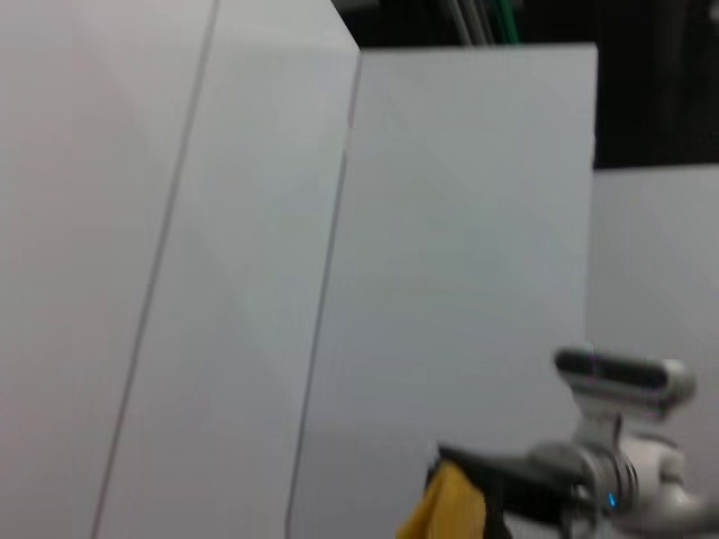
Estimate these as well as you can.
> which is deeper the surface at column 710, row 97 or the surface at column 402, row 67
The surface at column 710, row 97.
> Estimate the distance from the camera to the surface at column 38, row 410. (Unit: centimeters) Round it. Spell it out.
Fifty-nine centimetres.
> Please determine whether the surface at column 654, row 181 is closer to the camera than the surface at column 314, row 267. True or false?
False.
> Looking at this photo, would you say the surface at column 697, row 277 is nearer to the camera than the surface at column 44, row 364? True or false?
False.
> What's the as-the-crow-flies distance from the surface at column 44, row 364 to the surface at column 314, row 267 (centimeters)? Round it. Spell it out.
Fifty-two centimetres.
